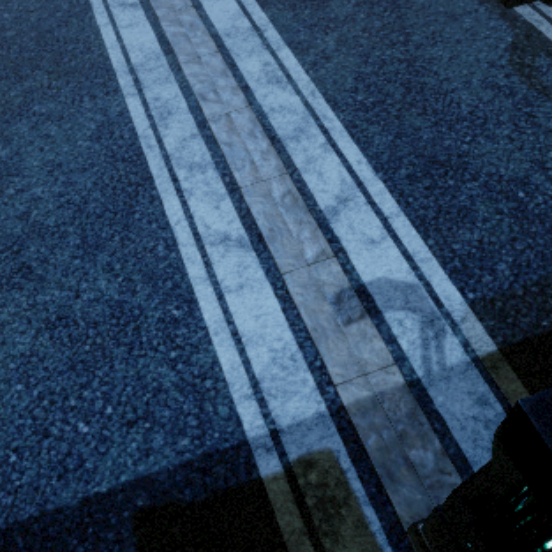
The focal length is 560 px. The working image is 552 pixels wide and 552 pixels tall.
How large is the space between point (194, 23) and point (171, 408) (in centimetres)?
577

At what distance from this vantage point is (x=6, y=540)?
162 inches

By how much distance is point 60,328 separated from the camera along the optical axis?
5243mm

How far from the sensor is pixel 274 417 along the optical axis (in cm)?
462

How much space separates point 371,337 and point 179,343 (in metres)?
1.72

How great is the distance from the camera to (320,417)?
463cm

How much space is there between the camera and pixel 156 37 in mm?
8078

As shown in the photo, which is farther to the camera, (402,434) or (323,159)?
(323,159)

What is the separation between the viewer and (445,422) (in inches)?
180

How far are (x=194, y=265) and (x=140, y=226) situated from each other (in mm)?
840

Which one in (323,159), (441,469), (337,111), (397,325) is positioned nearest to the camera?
(441,469)

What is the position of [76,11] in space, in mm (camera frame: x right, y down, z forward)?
(-3057, -3987, 8610)

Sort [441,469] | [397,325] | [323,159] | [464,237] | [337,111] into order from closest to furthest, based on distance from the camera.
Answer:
1. [441,469]
2. [397,325]
3. [464,237]
4. [323,159]
5. [337,111]

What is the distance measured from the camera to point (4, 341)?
5194mm

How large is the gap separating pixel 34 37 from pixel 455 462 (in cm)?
800

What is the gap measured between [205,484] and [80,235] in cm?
306

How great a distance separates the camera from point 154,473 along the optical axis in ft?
14.4

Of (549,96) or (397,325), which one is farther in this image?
(549,96)

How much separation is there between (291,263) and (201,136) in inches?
88.1

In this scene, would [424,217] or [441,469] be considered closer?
[441,469]

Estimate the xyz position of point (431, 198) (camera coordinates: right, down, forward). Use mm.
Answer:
(1535, -759, 5940)

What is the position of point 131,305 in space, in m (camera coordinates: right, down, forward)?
(-1.42, 0.30, 5.36)

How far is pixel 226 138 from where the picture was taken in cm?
665
